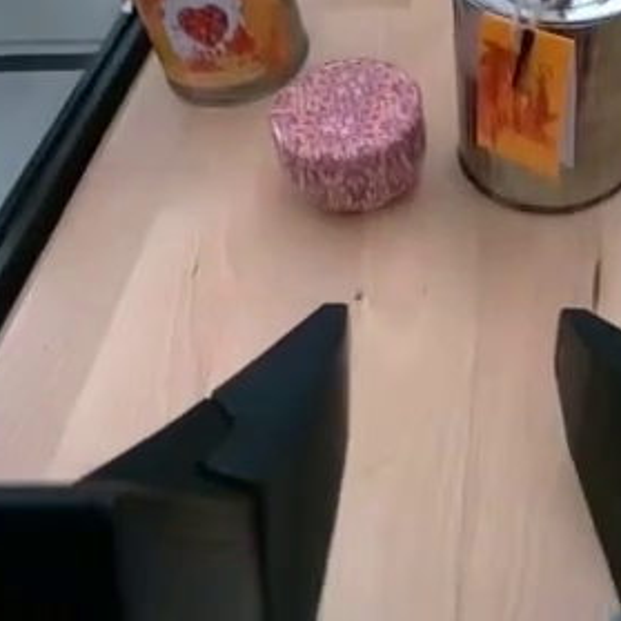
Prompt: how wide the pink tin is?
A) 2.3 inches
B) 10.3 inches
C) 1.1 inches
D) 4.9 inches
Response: A)

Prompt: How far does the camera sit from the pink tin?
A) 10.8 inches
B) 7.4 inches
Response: A)

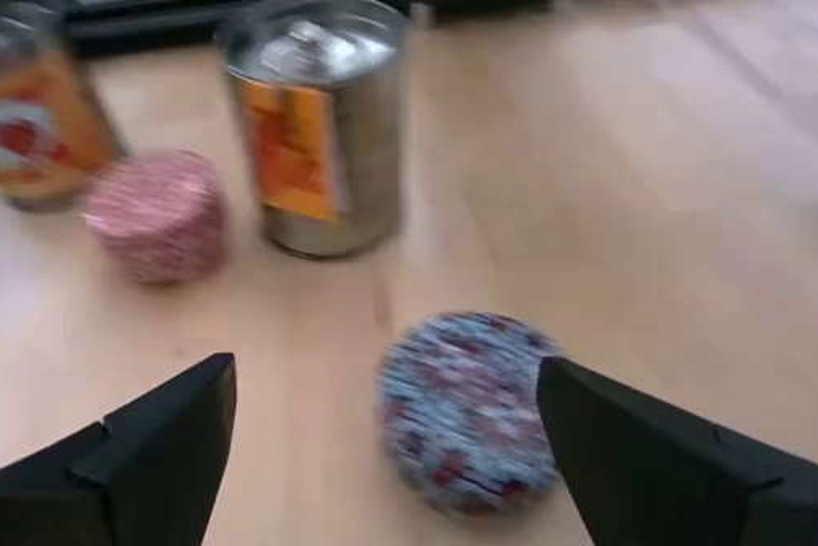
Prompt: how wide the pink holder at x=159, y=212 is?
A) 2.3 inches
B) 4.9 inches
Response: A)

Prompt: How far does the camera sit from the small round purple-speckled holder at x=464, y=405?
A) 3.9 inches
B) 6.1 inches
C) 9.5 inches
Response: B)

